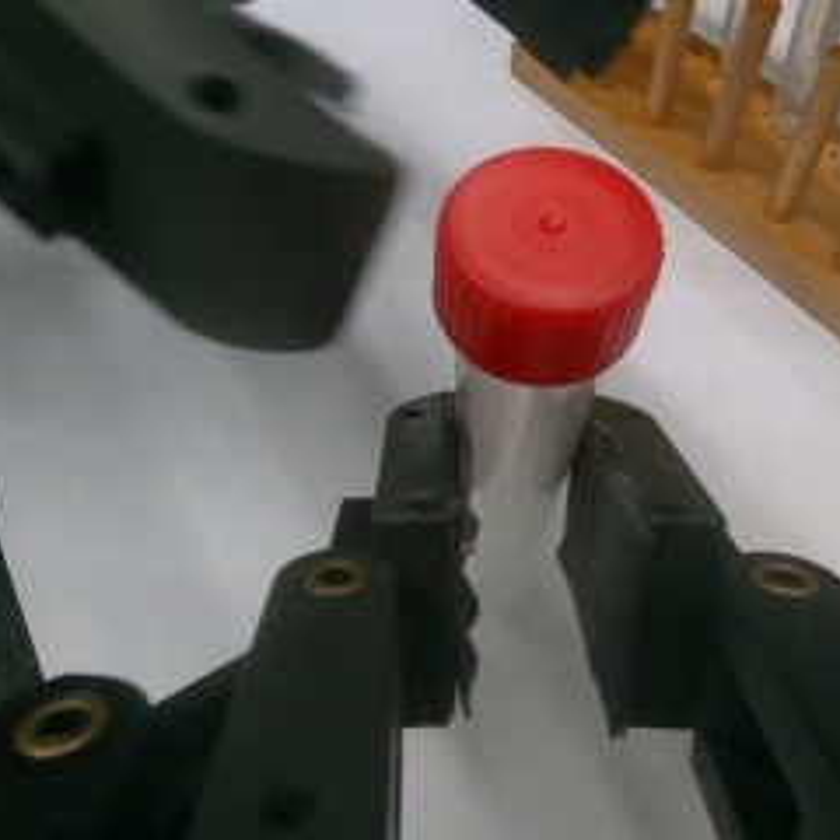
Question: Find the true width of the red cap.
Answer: 1.9 centimeters

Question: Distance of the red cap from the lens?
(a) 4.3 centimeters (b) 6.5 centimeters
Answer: b

